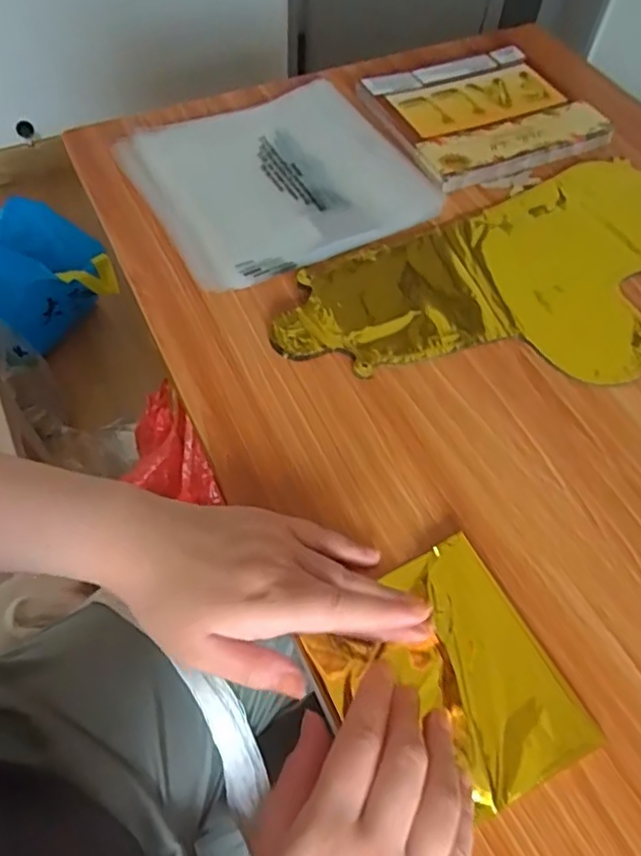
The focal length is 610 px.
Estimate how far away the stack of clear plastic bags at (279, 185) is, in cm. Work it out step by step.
Endpoints: (116, 146), (442, 202)
Real size ~ 28.5 cm
Apparent size = sqrt((442 - 116)**2 + (202 - 146)**2) = 331 px
Depth = focal length * real size / apparent size = 610 * 28.5 / 331 = 52.5 cm
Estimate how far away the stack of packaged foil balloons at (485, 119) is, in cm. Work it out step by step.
Endpoints: (359, 85), (612, 131)
Real size ~ 24.9 cm
Apparent size = sqrt((612 - 359)**2 + (131 - 85)**2) = 257 px
Depth = focal length * real size / apparent size = 610 * 24.9 / 257 = 59.1 cm
